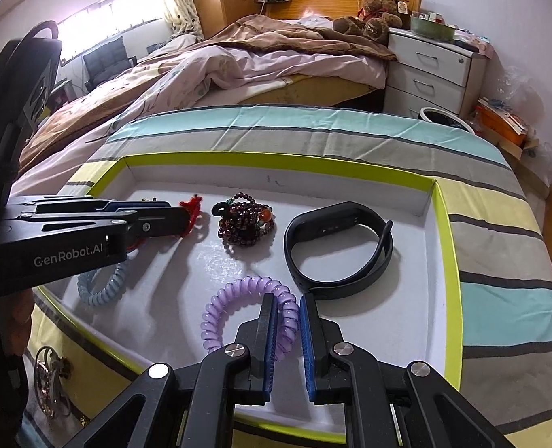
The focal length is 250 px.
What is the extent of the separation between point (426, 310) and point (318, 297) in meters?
0.064

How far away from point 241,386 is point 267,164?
14.7 centimetres

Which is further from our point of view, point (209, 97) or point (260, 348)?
point (209, 97)

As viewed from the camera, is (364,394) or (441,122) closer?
(364,394)

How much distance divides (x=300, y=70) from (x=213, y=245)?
2.744ft

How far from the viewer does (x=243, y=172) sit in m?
0.187

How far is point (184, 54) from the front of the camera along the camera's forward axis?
1.323 m

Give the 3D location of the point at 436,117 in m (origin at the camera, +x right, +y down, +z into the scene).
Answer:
(0.653, -0.454, 0.808)

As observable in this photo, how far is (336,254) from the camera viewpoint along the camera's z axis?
148 mm

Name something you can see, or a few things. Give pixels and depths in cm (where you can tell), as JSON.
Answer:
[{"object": "purple coil band", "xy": [232, 303]}, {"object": "pale blue coil band", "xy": [102, 287]}, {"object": "dark bead bracelet", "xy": [246, 225]}, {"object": "black fitness band", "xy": [341, 247]}, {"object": "metal trinket", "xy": [49, 380]}, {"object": "bed", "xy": [248, 61], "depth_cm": 71.9}]

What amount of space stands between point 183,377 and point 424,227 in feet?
0.543

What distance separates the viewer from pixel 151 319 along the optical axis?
13.1cm

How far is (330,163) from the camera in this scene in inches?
6.35

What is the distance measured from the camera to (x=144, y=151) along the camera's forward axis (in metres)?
0.278

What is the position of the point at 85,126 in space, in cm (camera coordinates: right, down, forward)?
(-60.2, -31.6, 56.9)

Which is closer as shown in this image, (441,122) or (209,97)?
(209,97)

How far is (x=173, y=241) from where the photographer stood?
169 mm

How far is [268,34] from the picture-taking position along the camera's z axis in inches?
34.93
